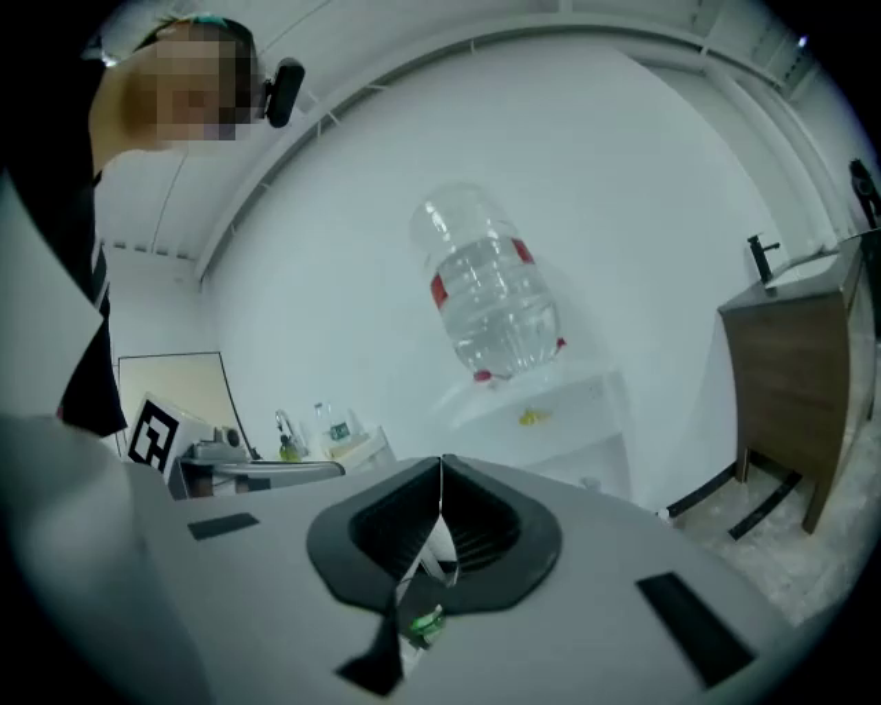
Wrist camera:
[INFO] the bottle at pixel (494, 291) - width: 22.0 cm.
